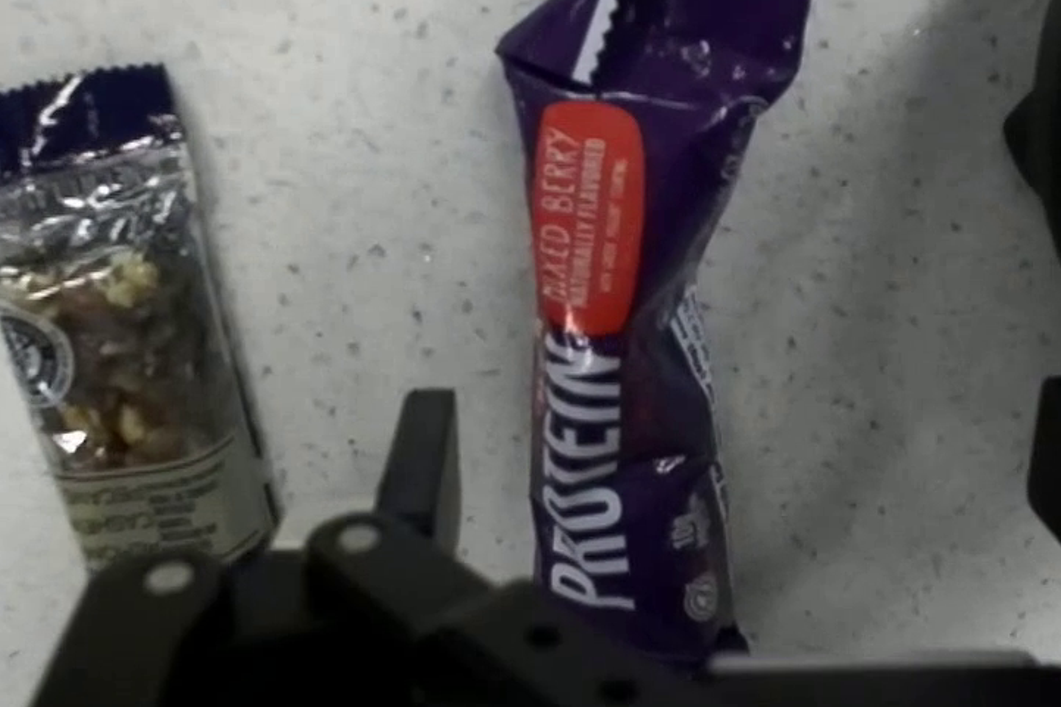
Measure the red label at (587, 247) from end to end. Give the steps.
Physical size ≈ 3.7 cm
Edge pixels: (587, 102), (587, 334)
Size in pixels = 334 − 102 = 232 px
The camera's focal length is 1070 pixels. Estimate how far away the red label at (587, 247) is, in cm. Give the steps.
Distance from the camera = focal length × physical size / size in pixels = 1070 × 3.7 / 232 = 17.1 cm
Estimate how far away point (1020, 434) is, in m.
0.218
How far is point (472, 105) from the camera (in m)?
0.188
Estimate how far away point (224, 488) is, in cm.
19.8
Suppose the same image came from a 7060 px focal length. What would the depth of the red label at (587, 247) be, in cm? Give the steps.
Distance from the camera = focal length × physical size / size in pixels = 7060 × 3.7 / 232 = 112.6 cm
